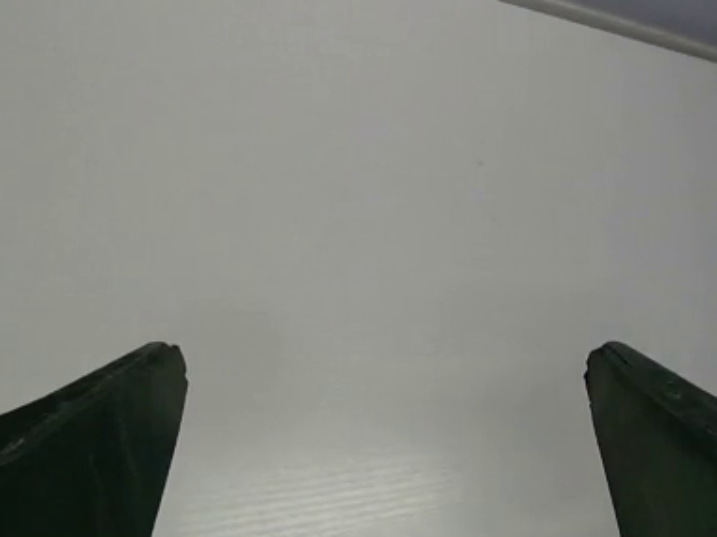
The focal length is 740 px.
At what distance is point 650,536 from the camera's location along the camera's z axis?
110 millimetres

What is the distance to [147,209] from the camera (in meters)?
0.43

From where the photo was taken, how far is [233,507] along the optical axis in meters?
0.38

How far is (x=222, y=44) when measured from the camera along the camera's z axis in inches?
20.19

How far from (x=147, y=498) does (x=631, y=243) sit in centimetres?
55.3

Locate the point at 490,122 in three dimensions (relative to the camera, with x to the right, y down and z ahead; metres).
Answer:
(0.109, -0.119, 0.598)

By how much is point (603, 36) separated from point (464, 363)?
0.44 m

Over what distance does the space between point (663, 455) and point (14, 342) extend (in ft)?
1.12

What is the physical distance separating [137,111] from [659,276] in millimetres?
431

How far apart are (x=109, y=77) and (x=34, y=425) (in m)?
0.40

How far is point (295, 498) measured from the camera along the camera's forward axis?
394mm

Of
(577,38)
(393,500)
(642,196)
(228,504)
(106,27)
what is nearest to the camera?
(228,504)

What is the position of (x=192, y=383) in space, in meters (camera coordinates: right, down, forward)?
(-0.088, 0.061, 0.397)

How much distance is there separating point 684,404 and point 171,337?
1.104ft

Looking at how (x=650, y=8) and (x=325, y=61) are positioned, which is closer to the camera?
(x=325, y=61)

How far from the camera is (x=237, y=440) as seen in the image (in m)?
0.39

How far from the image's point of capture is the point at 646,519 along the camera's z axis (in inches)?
4.40

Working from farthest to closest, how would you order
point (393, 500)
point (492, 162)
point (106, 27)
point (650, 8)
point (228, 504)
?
1. point (650, 8)
2. point (492, 162)
3. point (106, 27)
4. point (393, 500)
5. point (228, 504)

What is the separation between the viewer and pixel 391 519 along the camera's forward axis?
41.1 cm

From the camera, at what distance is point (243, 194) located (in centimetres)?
46.4

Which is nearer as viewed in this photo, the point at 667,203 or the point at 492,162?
the point at 492,162

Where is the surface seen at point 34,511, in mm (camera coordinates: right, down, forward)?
(-41, 31, 96)

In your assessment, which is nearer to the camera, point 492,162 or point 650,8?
point 492,162
